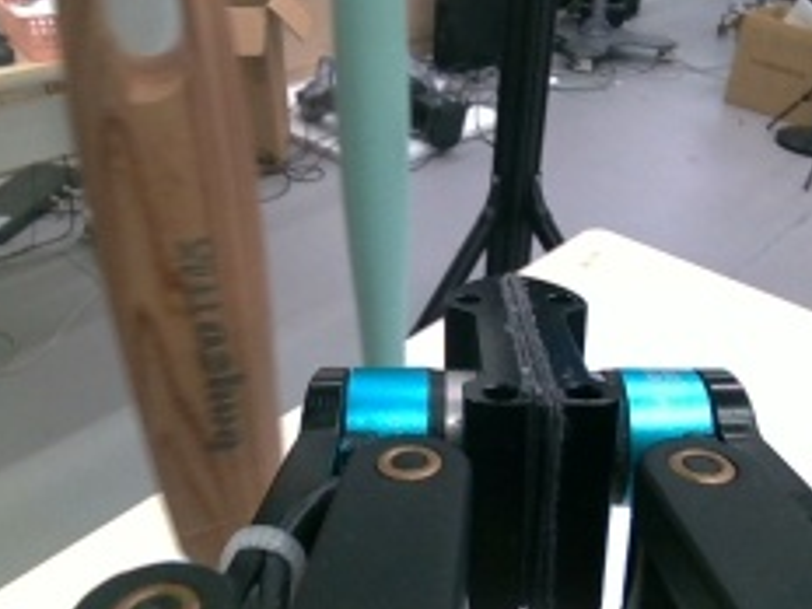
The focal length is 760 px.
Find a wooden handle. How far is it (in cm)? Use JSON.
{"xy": [159, 103], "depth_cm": 9.2}
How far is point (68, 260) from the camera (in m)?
1.997
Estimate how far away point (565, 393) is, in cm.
8.5
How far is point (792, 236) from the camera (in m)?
2.228
